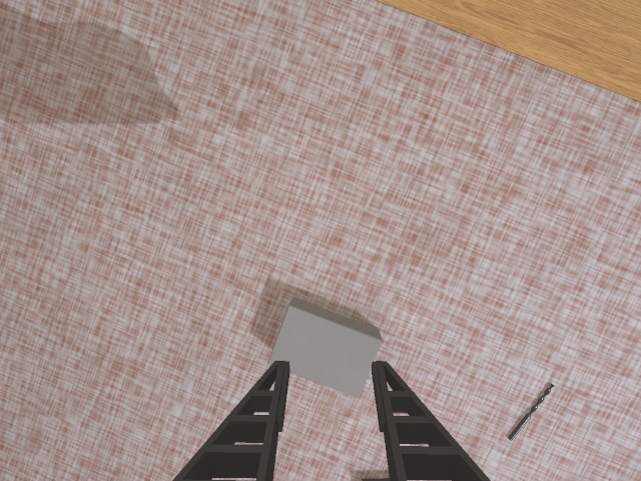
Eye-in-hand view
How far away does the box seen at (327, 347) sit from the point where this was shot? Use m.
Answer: 0.304 meters.
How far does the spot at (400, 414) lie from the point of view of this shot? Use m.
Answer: 0.336 meters.
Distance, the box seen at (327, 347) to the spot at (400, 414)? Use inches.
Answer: 4.2 inches.
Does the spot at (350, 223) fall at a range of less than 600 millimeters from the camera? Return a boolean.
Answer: True
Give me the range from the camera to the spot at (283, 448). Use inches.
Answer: 13.6 inches.
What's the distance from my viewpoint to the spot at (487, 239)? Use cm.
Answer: 31.7 centimeters.
